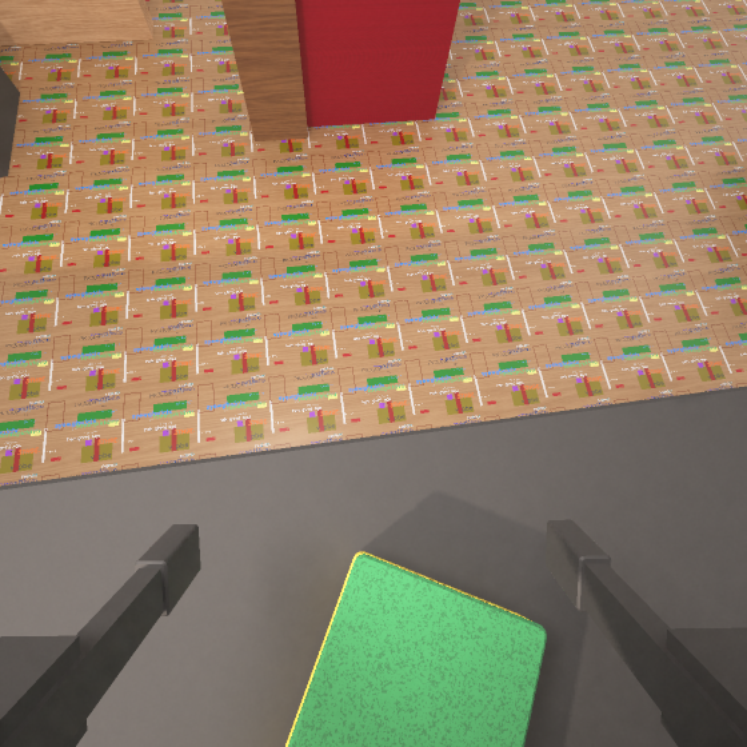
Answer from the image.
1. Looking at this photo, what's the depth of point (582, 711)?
15.9 centimetres.
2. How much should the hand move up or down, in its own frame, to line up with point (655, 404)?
Up 2.2 centimetres.
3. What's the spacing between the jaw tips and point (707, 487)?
15.8 centimetres.
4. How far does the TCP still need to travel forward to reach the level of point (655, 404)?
8.4 centimetres.
